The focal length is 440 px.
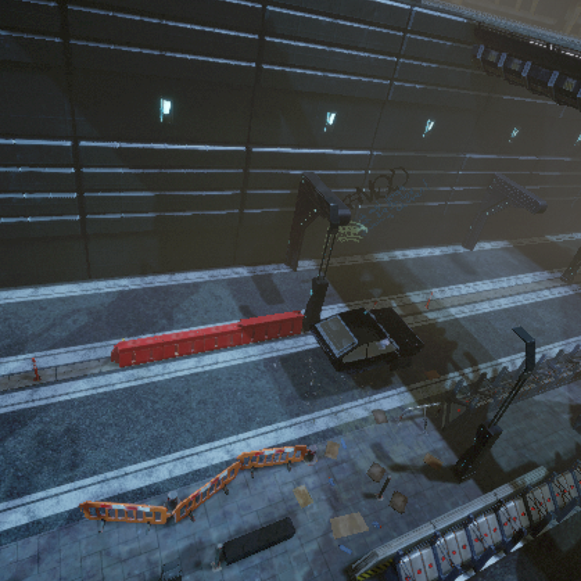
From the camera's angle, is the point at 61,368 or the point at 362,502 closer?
the point at 362,502

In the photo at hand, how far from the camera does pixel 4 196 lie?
1564cm

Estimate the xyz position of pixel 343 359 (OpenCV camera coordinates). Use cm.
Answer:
(184, 230, 1500)

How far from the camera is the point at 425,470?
1431cm

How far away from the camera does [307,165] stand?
1911 cm

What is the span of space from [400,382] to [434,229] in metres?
11.7

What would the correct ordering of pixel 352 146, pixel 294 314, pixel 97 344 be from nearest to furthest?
1. pixel 97 344
2. pixel 294 314
3. pixel 352 146

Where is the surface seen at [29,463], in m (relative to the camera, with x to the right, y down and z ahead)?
(-6.87, 4.58, 12.93)

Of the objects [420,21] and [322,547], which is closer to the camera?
[322,547]

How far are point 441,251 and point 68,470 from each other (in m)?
21.1

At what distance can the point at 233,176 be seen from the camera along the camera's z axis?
18179 millimetres

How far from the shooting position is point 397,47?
17124 mm

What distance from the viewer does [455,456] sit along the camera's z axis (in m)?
14.9

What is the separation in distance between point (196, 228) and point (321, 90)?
7625 mm

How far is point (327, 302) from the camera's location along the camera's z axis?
20292mm

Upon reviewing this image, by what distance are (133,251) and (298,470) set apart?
36.1ft

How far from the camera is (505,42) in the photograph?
16.5 m

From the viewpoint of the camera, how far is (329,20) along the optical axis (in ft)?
51.0

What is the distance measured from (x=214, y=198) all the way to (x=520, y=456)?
15114mm

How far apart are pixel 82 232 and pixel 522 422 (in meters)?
18.1

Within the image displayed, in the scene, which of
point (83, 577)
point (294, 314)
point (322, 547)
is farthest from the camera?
point (294, 314)

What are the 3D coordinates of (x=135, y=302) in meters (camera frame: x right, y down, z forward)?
(-6.06, 0.43, 18.40)
